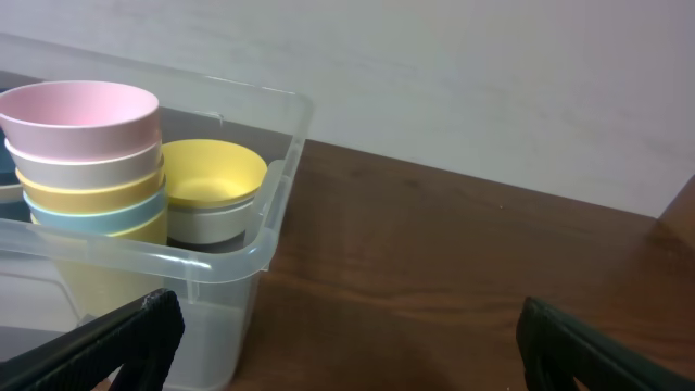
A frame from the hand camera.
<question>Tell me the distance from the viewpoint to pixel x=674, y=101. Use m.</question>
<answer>0.507 m</answer>
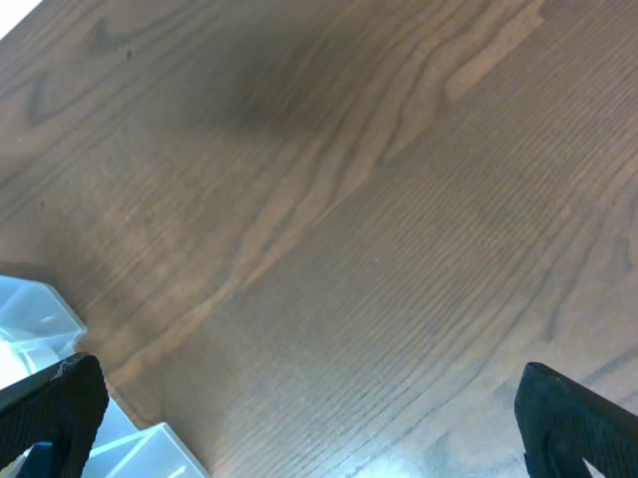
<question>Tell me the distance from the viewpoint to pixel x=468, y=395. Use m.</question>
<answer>0.320 m</answer>
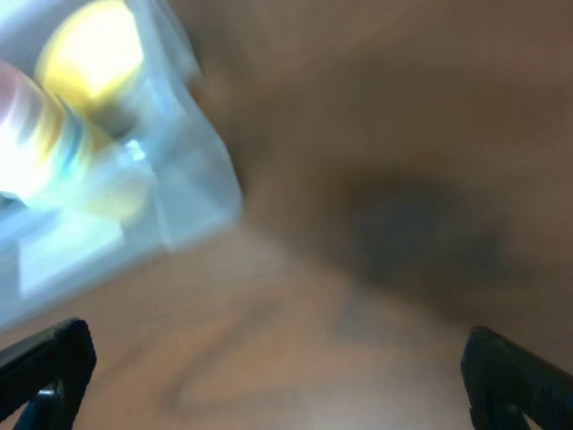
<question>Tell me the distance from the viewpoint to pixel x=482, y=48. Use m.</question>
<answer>0.290 m</answer>
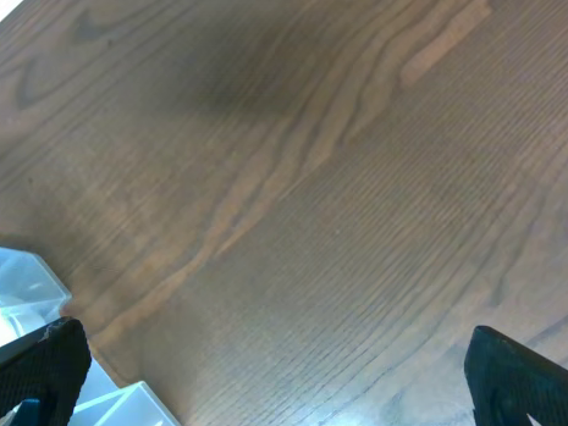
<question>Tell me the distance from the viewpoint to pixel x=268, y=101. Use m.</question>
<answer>0.361 m</answer>
